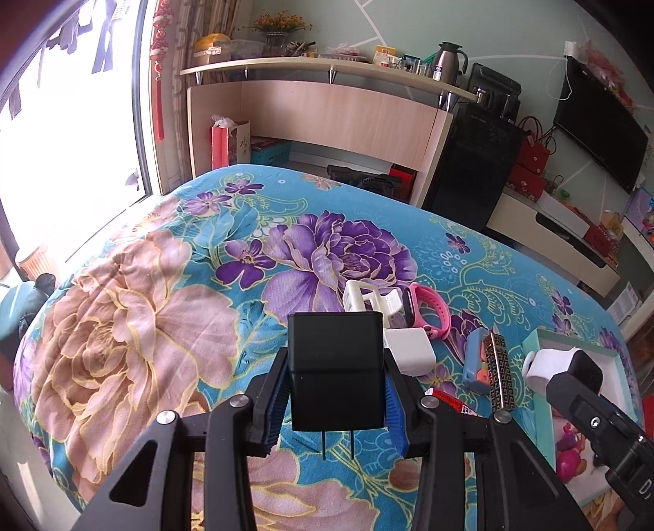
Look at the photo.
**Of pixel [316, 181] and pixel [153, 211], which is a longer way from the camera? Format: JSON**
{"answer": "pixel [316, 181]"}

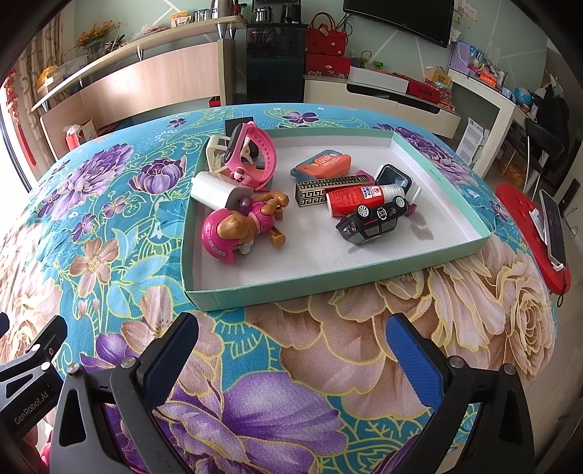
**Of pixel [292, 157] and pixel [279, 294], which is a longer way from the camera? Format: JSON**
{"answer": "pixel [292, 157]"}

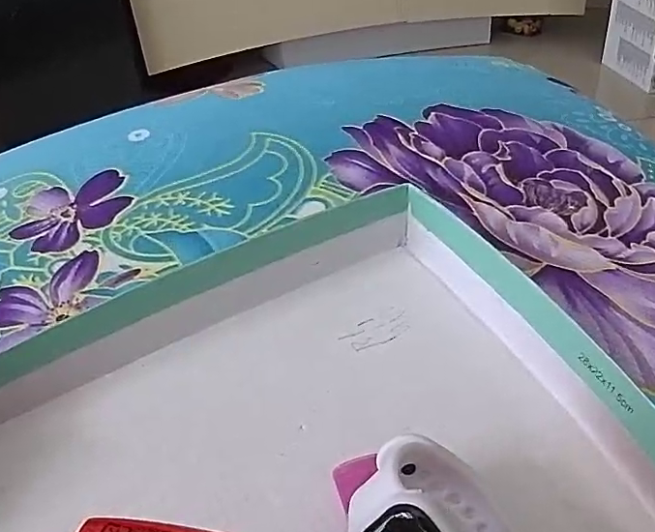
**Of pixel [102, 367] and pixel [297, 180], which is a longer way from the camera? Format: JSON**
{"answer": "pixel [297, 180]"}

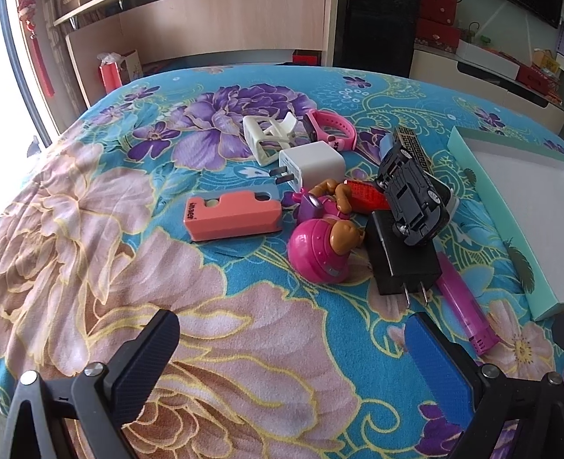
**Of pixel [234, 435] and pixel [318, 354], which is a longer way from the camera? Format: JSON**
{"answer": "pixel [318, 354]"}

